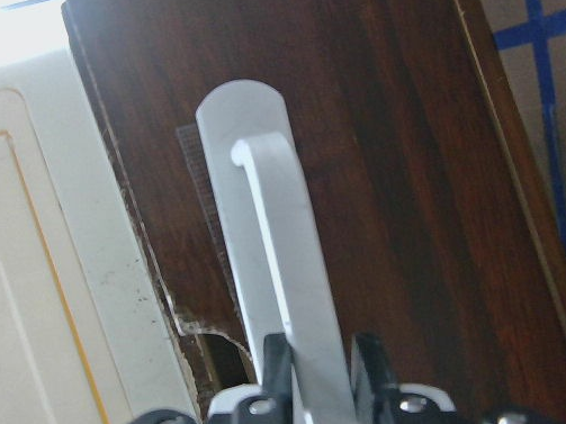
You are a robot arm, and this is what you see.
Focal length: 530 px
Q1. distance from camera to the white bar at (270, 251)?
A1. 15.8 cm

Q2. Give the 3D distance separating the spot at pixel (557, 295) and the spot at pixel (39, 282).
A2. 25.7 cm

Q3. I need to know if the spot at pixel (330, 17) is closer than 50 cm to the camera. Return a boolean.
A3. true

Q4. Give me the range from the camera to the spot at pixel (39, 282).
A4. 24.1 cm

